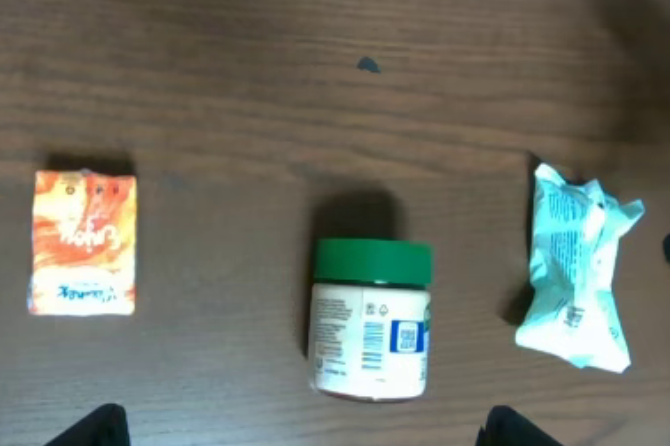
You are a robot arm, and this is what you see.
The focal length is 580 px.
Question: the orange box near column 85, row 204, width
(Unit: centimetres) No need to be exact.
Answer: 5 centimetres wide.

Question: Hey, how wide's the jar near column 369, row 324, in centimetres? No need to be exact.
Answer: My estimate is 6 centimetres.

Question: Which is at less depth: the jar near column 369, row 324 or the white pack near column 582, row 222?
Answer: The nearer one is the jar.

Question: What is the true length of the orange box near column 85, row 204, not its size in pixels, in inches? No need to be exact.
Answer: Estimated 3 inches.

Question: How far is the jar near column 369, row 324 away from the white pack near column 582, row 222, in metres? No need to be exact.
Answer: Just about 0.18 metres.

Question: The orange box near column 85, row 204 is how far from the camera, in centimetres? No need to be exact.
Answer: I'd estimate 30 centimetres.

